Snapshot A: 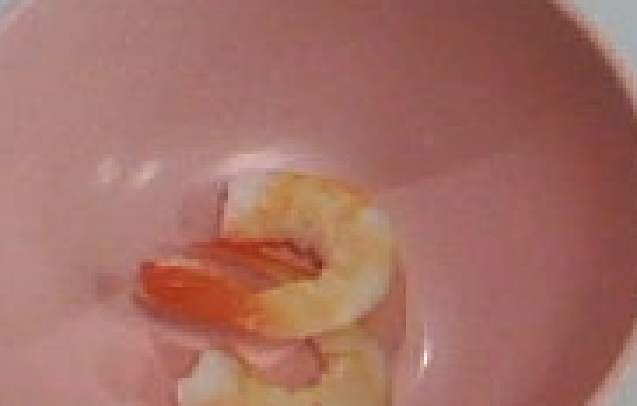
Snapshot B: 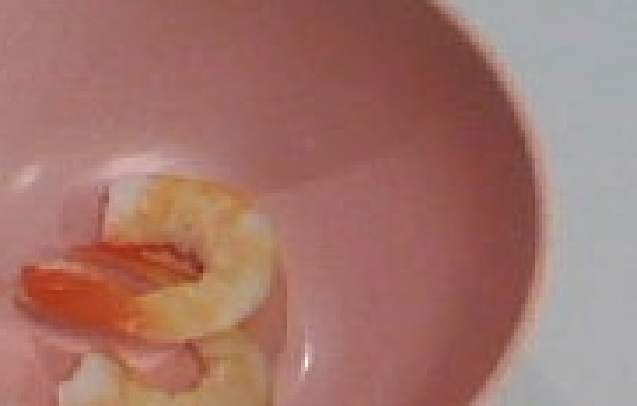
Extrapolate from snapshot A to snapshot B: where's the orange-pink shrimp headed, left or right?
left
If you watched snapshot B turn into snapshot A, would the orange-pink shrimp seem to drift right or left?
right
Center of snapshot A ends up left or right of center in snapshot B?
left
